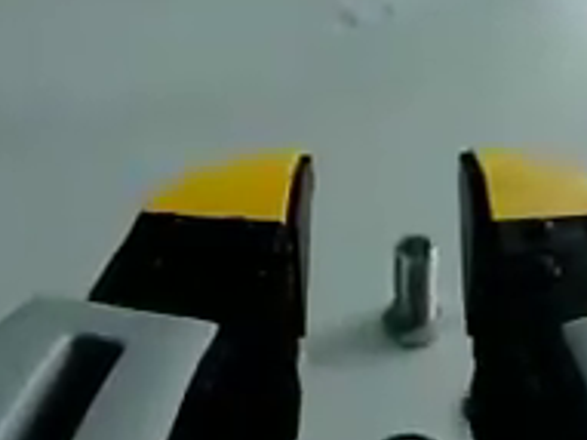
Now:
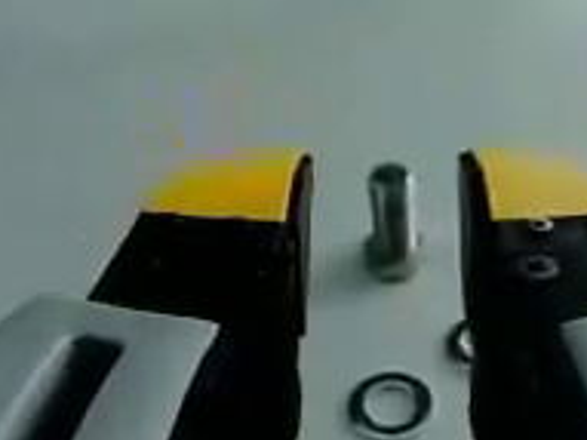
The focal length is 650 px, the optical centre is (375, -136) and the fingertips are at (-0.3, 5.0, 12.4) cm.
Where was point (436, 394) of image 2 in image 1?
out of view
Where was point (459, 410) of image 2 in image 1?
out of view
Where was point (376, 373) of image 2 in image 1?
[394, 434]
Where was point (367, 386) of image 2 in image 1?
out of view
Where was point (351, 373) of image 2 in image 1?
[370, 433]
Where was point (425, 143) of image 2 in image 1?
[444, 213]
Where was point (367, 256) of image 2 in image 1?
[387, 322]
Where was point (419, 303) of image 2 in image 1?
[437, 367]
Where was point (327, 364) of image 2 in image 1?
[345, 420]
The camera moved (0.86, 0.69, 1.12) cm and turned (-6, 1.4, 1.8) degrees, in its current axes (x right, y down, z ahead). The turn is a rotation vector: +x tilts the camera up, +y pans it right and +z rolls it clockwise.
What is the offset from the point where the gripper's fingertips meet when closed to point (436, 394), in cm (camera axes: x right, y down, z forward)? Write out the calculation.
Same point in image 1: out of view, so can't triangulate
Estimated depth ≈ 20.6 cm
Right of the camera ≈ 2.6 cm
Down from the camera ≈ 22.3 cm
Offset = (right, down, depth) - fingertips = (2.6, 22.3, 20.6) - (-0.3, 5.0, 12.4) = (2.9, 17.3, 8.2) cm
Would the fingertips close on that exact spot? no
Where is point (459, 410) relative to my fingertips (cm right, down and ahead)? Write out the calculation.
Same point in image 1: out of view, so can't triangulate
Estimated depth ≈ 19.6 cm
Right of the camera ≈ 3.5 cm
Down from the camera ≈ 22.5 cm
Offset = (right, down, depth) - fingertips = (3.5, 22.5, 19.6) - (-0.3, 5.0, 12.4) = (3.8, 17.5, 7.2) cm
Would the fingertips close on that exact spot? no
